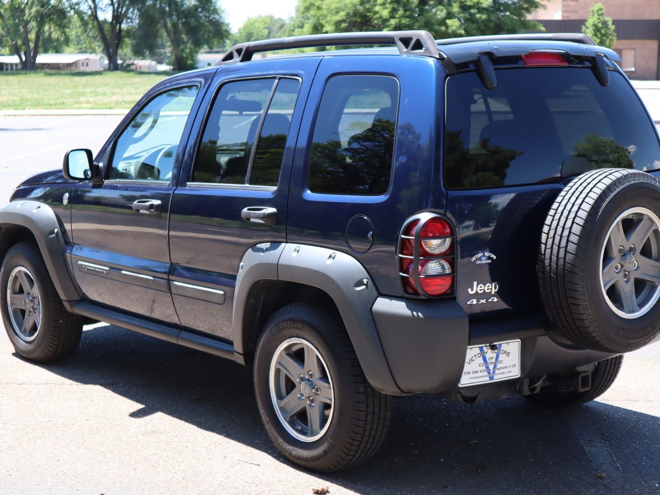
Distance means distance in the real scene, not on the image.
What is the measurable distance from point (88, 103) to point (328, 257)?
138ft

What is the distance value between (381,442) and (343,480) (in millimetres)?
289

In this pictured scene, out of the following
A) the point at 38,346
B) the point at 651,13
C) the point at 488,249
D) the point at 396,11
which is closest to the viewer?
the point at 488,249

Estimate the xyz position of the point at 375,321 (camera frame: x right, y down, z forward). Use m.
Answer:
(0.19, 0.31, 3.48)

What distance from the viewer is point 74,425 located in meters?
4.59

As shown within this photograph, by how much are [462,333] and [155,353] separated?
10.3 feet

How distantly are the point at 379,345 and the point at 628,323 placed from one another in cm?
106

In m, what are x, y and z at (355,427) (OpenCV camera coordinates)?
(0.11, 0.79, 3.68)

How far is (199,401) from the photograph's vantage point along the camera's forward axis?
496 centimetres

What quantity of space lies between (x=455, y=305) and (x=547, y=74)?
3.88 ft

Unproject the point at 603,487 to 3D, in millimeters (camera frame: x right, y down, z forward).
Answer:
(1230, 1077, 3758)

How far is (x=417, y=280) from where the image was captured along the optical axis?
3362 mm

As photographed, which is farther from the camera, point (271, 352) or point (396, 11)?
point (396, 11)

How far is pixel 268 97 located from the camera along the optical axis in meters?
4.19

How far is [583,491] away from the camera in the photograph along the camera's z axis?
372 centimetres

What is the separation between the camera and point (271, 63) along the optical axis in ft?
14.0

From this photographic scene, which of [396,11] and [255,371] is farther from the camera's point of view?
[396,11]

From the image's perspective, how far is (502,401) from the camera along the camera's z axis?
4.95 m

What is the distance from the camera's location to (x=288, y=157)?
13.0 ft

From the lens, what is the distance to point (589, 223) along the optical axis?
3.36m

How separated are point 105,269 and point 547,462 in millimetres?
2732

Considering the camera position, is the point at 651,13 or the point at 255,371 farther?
the point at 651,13

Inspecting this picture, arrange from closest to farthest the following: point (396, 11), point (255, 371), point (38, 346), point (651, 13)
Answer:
point (255, 371)
point (38, 346)
point (396, 11)
point (651, 13)
